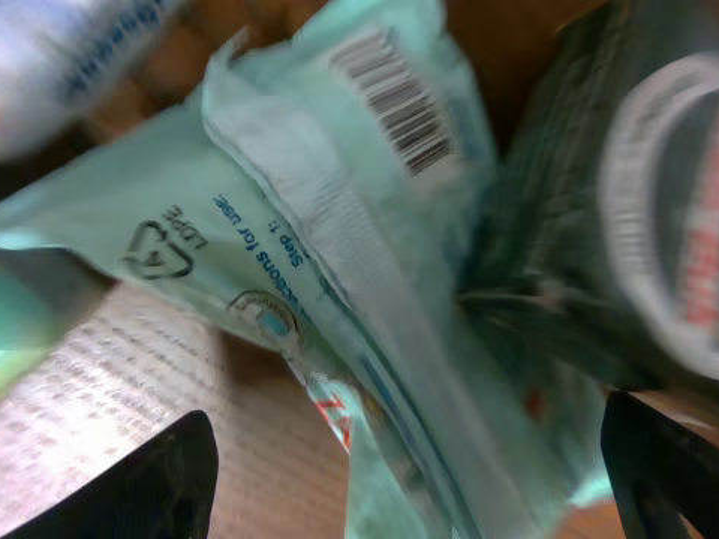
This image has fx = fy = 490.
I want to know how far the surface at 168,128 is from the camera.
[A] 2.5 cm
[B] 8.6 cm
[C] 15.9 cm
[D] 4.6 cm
[B]
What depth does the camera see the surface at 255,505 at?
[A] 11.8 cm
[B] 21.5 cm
[A]
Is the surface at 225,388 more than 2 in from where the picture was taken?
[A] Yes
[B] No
[A]
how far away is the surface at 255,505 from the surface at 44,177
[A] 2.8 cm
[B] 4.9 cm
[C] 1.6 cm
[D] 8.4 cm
[D]
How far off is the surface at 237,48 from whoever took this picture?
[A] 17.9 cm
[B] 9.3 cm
[B]
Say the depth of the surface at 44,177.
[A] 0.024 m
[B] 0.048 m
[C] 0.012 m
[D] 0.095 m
[D]
